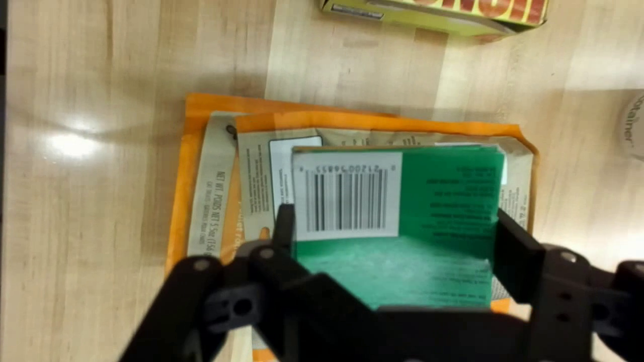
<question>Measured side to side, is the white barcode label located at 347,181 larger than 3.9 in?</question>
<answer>No</answer>
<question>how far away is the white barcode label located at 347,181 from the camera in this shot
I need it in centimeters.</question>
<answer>I'd estimate 14.5 cm.</answer>
